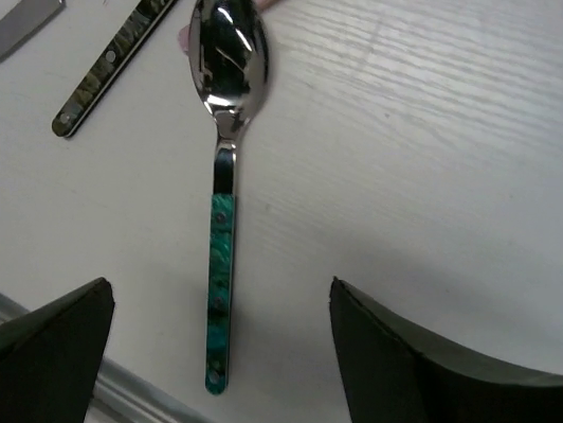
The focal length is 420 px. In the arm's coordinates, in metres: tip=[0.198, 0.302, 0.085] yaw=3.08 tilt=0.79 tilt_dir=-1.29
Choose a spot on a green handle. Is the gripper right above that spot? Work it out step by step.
Green handle: at (222, 261)
Going straight down, the gripper lands at: (272, 255)
Error right in the picture ≈ -0.025 m
Error up in the picture ≈ -0.004 m
Picture right, in the arm's axes = (cos(yaw), sin(yaw)) = (cos(3.08), sin(3.08)) = (-0.998, 0.062)
Picture up, in the arm's axes = (-sin(yaw), cos(yaw)) = (-0.062, -0.998)
Move = error right · picture right + error up · picture up = -0.025 · (-0.998, 0.062) + (-0.004) · (-0.062, -0.998) = (0.025, 0.002) m
Target = tip + move = (0.198, 0.302) + (0.025, 0.002) = (0.223, 0.304) m
Distance to move = √(0.025² + 0.002²) = 0.025 m
Lined up (within 0.02 m)? 0.025 ≥ 0.02, so no
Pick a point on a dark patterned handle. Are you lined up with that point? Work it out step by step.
Dark patterned handle: at (116, 57)
Going straight down, the gripper lands at: (272, 255)
Error right in the picture ≈ -0.085 m
Error up in the picture ≈ 0.103 m
Picture right, in the arm's axes = (cos(yaw), sin(yaw)) = (cos(3.08), sin(3.08)) = (-0.998, 0.062)
Picture up, in the arm's axes = (-sin(yaw), cos(yaw)) = (-0.062, -0.998)
Move = error right · picture right + error up · picture up = -0.085 · (-0.998, 0.062) + 0.103 · (-0.062, -0.998) = (0.078, -0.108) m
Target = tip + move = (0.198, 0.302) + (0.078, -0.108) = (0.276, 0.194) m
Distance to move = √(0.078² + (-0.108)²) = 0.133 m
Lined up (within 0.02 m)? 0.133 ≥ 0.02, so no
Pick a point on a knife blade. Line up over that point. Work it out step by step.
Knife blade: at (6, 31)
Going straight down, the gripper lands at: (272, 255)
Error right in the picture ≈ -0.165 m
Error up in the picture ≈ 0.126 m
Picture right, in the arm's axes = (cos(yaw), sin(yaw)) = (cos(3.08), sin(3.08)) = (-0.998, 0.062)
Picture up, in the arm's axes = (-sin(yaw), cos(yaw)) = (-0.062, -0.998)
Move = error right · picture right + error up · picture up = -0.165 · (-0.998, 0.062) + 0.126 · (-0.062, -0.998) = (0.157, -0.136) m
Target = tip + move = (0.198, 0.302) + (0.157, -0.136) = (0.355, 0.166) m
Distance to move = √(0.157² + (-0.136)²) = 0.208 m
Lined up before the move (within 0.02 m)? 0.208 ≥ 0.02, so no
